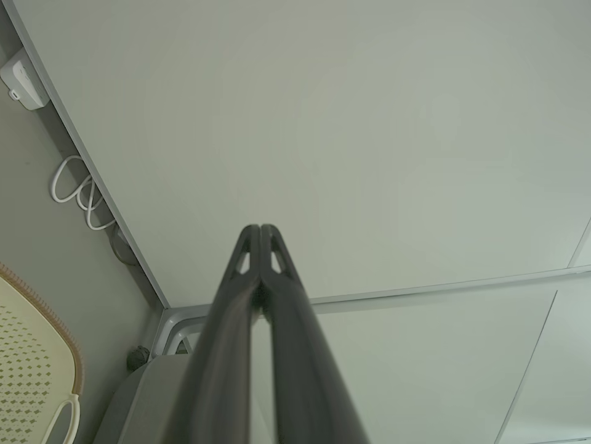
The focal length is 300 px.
For the surface at (354, 18) versus the surface at (496, 289), the deeper object is the surface at (496, 289).
For the surface at (80, 207) versus the surface at (29, 250), the deeper object is the surface at (80, 207).
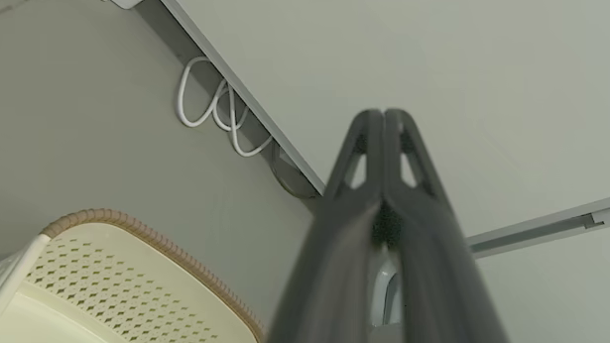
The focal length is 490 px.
For the surface at (63, 138) versus the surface at (362, 67), the deeper object is the surface at (362, 67).
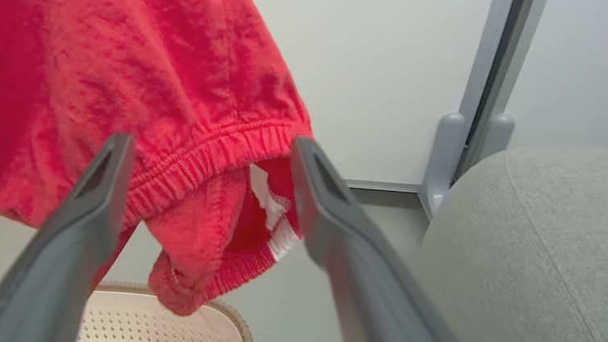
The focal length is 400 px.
For the surface at (5, 238) versus the surface at (40, 132), the deeper object is the surface at (5, 238).
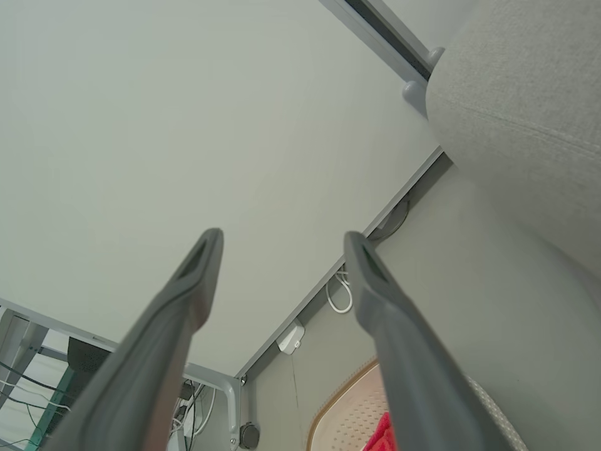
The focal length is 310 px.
For the surface at (7, 338) versus the seat at (563, 94), the deeper object is the surface at (7, 338).
